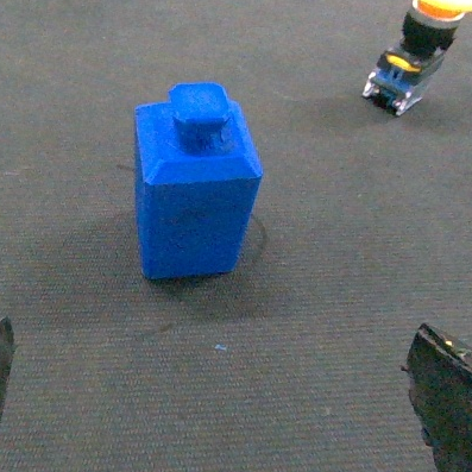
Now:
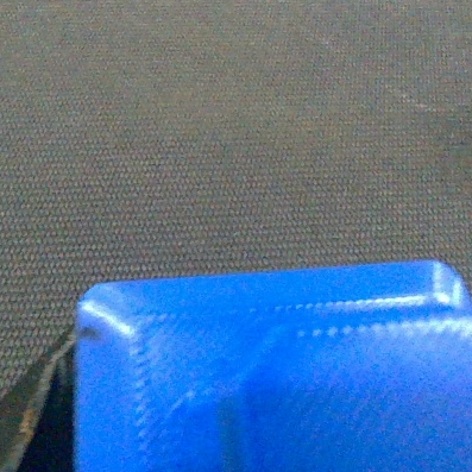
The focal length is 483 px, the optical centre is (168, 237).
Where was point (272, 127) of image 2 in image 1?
hidden
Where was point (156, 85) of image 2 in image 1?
[149, 86]
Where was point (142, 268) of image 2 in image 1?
hidden
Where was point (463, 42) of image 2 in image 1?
[315, 69]
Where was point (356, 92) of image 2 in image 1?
[253, 91]
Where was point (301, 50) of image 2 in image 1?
[227, 72]
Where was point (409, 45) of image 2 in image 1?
[285, 70]
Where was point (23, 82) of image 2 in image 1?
[81, 84]
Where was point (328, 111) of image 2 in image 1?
[237, 99]
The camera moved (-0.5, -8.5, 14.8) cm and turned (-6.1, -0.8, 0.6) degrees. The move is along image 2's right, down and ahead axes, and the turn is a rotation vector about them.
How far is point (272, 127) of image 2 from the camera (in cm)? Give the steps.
Match in image 1: hidden, so can't triangulate
Depth ≈ 16.1 cm
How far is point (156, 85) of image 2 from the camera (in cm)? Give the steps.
Match in image 1: (149, 86)
Lens distortion: small
With the camera's turn undone = (149, 86) rotated by (6.1, 0.8, -0.6) degrees = (153, 28)
Parallax in y = 28 - 85 = -57 px
Pixels from centre = 28 - 237 = -209 px
Depth = (focal length × move down - pixels from centre × move ahead) / parallax = (483 × (-8.5) - (-209) × 14.8) / (-57) = (-4105.5 - (-3093.2)) / (-57) = -1012.3 / (-57) = 17.8 cm
